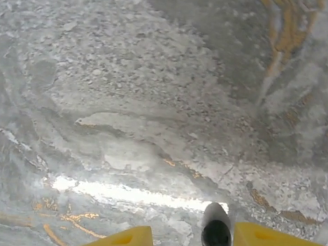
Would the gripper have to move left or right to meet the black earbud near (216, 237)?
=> right
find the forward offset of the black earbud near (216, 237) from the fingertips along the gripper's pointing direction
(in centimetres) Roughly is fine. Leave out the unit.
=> 2
